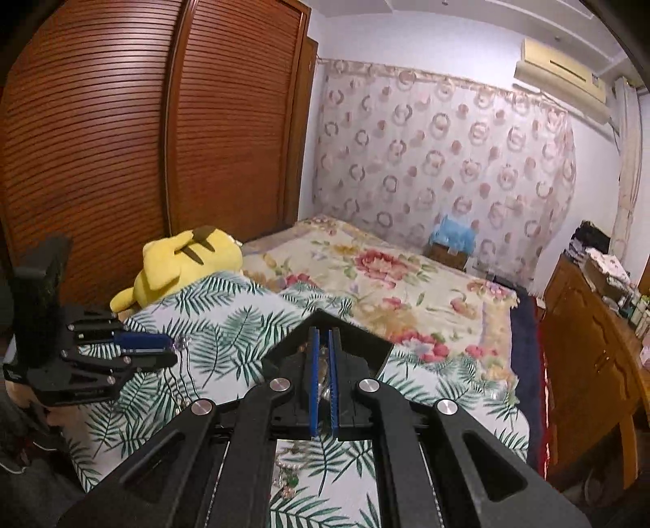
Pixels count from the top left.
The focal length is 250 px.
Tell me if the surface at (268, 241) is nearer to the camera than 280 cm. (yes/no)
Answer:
Yes
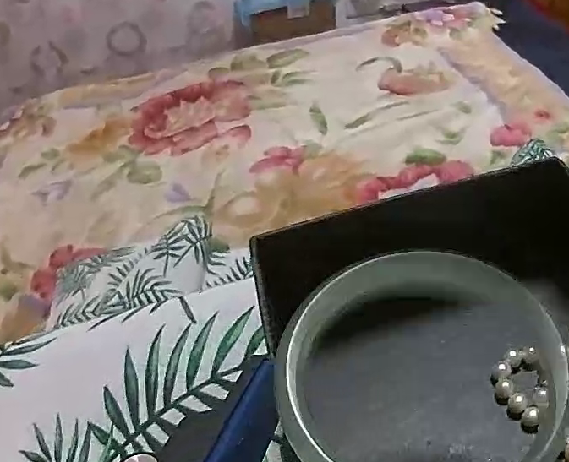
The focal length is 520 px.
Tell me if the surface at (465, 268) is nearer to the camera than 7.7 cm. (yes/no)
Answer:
No
